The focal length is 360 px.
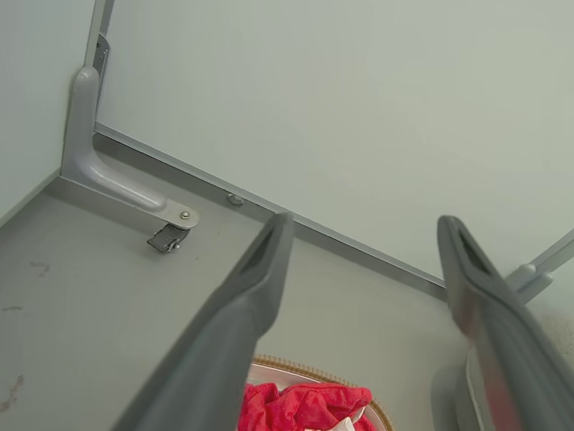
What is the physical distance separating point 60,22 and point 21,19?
0.060 m

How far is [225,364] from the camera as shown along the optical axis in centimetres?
6.9

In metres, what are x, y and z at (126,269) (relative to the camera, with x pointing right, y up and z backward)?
(-0.250, -0.085, -0.620)

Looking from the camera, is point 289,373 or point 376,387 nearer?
point 289,373

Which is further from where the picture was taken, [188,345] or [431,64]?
[431,64]

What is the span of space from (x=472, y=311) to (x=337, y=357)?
0.636 m

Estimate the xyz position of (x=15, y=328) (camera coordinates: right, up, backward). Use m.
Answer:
(-0.339, -0.142, -0.505)

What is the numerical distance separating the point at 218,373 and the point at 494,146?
0.678 meters

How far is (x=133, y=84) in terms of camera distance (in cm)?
63.1

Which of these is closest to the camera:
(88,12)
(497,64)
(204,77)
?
(88,12)

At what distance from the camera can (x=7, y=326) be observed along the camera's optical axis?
502mm

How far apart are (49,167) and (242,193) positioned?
312 millimetres

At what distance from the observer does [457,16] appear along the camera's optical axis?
478 millimetres

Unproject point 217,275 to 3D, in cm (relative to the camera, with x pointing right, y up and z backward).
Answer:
(-12.0, -10.7, -67.8)

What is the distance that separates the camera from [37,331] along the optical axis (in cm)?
51.3

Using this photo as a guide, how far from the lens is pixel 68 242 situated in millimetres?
614

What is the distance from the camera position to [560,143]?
1.876ft

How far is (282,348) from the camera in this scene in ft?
2.072

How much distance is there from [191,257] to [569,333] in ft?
2.117

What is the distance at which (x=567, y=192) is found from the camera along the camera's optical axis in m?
0.633

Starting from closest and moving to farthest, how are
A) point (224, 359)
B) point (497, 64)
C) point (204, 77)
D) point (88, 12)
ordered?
point (224, 359) → point (88, 12) → point (497, 64) → point (204, 77)

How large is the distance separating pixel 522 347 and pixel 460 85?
58.8 cm

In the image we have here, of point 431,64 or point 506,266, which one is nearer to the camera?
point 431,64
